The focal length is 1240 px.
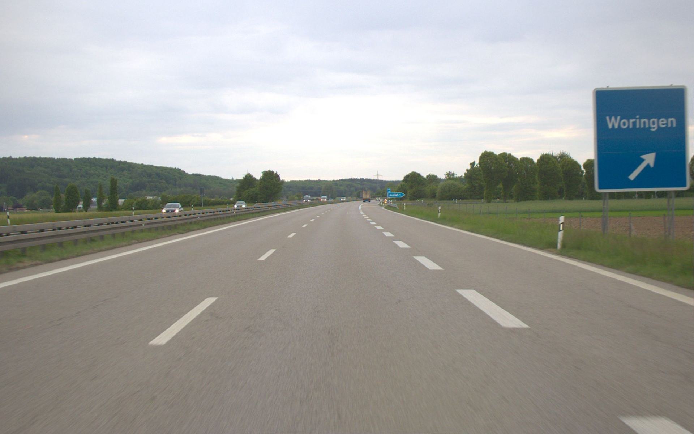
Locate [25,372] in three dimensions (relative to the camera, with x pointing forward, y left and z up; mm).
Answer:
(10791, 2784, -1385)

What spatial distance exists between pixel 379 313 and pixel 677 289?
6949 mm

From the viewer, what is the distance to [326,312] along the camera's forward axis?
16624 mm

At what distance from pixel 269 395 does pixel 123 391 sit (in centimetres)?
117

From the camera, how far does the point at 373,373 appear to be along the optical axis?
35.9ft

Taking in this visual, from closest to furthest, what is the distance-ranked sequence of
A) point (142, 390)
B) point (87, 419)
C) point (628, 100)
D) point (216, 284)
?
1. point (87, 419)
2. point (142, 390)
3. point (216, 284)
4. point (628, 100)

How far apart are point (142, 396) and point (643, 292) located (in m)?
12.4

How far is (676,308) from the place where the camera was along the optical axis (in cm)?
1750

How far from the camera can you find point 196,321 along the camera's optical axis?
605 inches

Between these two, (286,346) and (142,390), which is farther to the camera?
(286,346)

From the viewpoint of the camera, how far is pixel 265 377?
1064 centimetres

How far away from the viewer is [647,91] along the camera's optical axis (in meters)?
36.9

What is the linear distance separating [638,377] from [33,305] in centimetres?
987

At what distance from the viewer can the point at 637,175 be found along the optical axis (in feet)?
121

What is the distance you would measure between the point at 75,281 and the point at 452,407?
14660 millimetres

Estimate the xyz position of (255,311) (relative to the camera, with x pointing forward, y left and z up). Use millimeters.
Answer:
(16629, 1200, -1326)

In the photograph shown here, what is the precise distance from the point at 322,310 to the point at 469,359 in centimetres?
533

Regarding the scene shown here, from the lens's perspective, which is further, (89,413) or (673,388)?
(673,388)

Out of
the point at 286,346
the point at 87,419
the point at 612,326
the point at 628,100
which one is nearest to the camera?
the point at 87,419

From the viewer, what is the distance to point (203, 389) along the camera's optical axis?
32.8 feet

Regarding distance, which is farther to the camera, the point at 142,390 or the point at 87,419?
the point at 142,390

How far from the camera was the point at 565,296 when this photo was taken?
1931 centimetres

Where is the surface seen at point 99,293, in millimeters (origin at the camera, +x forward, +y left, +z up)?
(19550, 3871, -1271)
